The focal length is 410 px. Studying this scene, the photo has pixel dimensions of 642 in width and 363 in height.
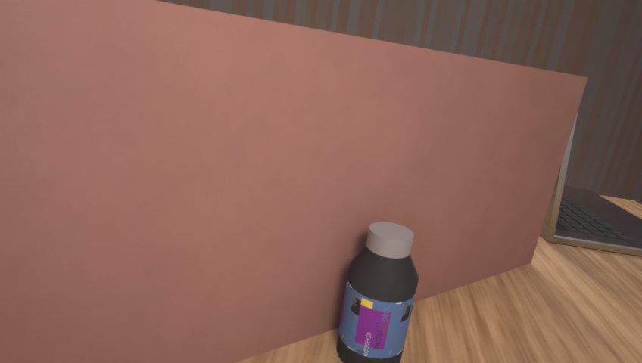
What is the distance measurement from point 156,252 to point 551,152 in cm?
40.4

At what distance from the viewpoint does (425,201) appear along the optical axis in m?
0.34

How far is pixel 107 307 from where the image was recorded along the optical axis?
0.705 ft

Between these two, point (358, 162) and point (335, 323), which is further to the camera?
point (335, 323)

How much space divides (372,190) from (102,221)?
17.6 centimetres

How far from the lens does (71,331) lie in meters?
0.21

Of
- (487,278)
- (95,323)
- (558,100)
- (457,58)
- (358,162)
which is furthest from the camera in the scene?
(487,278)

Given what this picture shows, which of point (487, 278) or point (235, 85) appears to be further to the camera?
point (487, 278)

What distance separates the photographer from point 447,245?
377 mm

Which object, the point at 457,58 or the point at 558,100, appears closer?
the point at 457,58

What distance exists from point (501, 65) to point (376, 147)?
14.2 cm

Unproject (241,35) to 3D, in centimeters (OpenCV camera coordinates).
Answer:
(-4.1, -7.5, 21.0)

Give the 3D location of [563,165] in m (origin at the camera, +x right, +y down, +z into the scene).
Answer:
(0.317, -0.020, 0.531)

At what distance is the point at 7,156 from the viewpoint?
0.17 m

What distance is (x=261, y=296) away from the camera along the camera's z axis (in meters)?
0.27

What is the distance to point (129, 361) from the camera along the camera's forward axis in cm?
23.2

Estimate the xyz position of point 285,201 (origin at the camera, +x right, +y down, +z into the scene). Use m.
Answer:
(-0.023, 0.013, 0.258)

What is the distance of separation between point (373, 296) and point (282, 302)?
0.212 feet

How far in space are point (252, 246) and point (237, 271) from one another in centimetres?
1.8

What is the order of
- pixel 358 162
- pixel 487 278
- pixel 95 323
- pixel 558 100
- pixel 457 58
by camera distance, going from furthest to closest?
1. pixel 487 278
2. pixel 558 100
3. pixel 457 58
4. pixel 358 162
5. pixel 95 323

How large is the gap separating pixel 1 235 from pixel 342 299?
0.726ft

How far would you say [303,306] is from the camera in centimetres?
29.7

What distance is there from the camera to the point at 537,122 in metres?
0.40
